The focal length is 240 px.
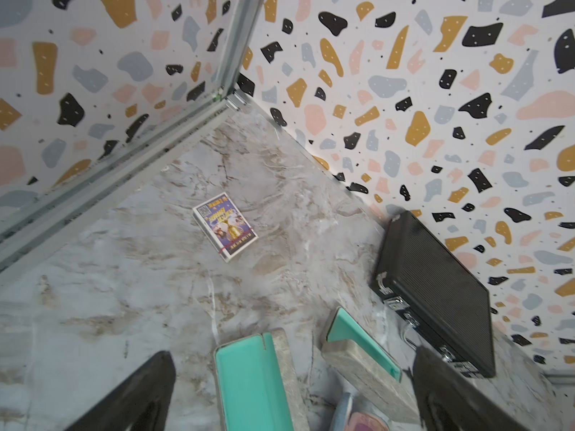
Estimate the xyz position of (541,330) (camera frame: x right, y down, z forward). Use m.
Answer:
(0.670, 0.285, 0.615)

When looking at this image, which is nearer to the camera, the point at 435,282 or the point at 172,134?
the point at 172,134

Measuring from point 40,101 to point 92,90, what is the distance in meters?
0.06

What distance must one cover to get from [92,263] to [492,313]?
90.0 centimetres

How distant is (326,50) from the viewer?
0.45 metres

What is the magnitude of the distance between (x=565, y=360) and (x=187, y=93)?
1.14m

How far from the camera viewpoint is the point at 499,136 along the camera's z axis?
1.347ft

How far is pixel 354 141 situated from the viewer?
1.744 feet

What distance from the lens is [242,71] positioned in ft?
1.80

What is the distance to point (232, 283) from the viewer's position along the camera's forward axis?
1.152 feet

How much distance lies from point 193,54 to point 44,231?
1.092 feet

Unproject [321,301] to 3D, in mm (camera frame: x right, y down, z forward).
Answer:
(59, 139, 410)

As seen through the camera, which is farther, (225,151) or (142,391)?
(225,151)

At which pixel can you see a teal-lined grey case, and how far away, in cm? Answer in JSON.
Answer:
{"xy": [254, 381], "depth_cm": 30.6}

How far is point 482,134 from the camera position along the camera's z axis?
1.376 feet

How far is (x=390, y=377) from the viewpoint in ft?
1.04

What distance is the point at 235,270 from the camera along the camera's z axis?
36.2 centimetres

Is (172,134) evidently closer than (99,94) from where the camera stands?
No

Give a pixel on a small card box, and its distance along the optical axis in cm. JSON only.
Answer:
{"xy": [225, 225], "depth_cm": 36.5}
